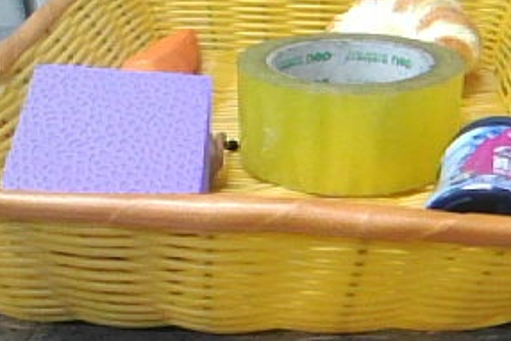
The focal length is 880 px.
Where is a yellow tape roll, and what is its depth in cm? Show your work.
Pixel: (352, 111)
Endpoints: (238, 115), (460, 115)
Apparent size = 460 - 238 = 222 px
Actual size ≈ 10.5 cm
Distance from the camera = focal length · actual size / apparent size = 880 · 10.5 / 222 = 41.6 cm
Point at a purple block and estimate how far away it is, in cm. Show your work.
Pixel: (111, 131)
Endpoints: (16, 125), (209, 137)
Apparent size = √((209 - 16)² + (137 - 125)²) = 193 px
Actual size ≈ 6.1 cm
Distance from the camera = focal length · actual size / apparent size = 880 · 6.1 / 193 = 27.8 cm
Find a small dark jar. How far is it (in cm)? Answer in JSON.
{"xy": [499, 168], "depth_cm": 30.2}
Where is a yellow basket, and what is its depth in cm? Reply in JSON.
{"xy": [270, 261], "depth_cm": 26.2}
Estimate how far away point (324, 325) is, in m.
0.292
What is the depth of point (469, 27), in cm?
51.2
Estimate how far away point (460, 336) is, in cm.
30.3
